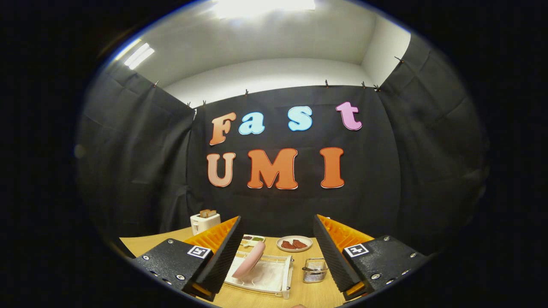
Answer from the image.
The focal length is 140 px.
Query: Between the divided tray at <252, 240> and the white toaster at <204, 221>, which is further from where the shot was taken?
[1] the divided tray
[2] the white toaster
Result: 1
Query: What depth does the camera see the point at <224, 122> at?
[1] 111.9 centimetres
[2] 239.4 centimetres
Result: 1
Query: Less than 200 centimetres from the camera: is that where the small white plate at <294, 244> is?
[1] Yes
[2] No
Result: 1
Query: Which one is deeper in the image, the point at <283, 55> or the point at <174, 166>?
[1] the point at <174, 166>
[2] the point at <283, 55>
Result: 2
